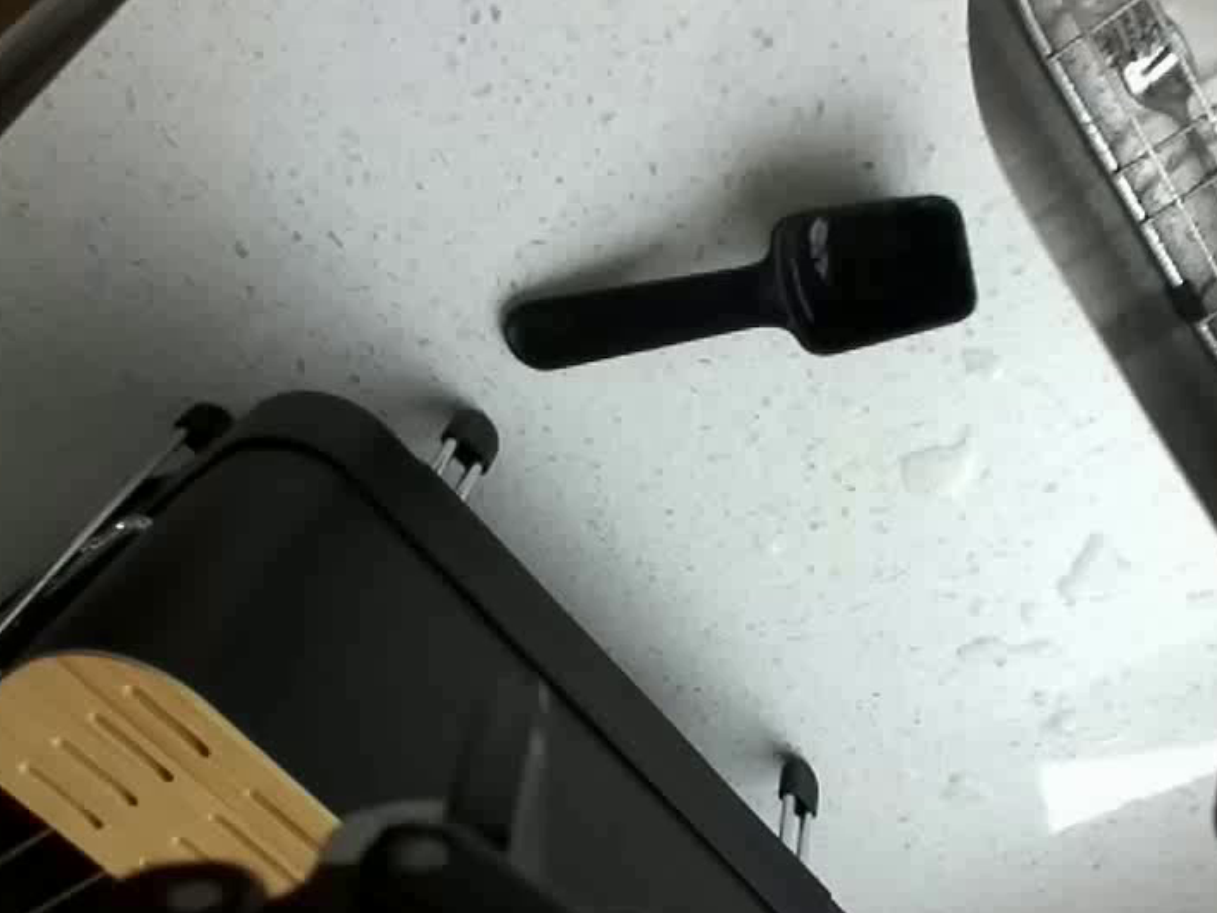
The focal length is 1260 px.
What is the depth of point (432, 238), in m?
0.40
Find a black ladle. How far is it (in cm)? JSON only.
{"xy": [861, 281], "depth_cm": 36.0}
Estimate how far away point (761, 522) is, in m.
0.45
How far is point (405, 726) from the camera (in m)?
0.31
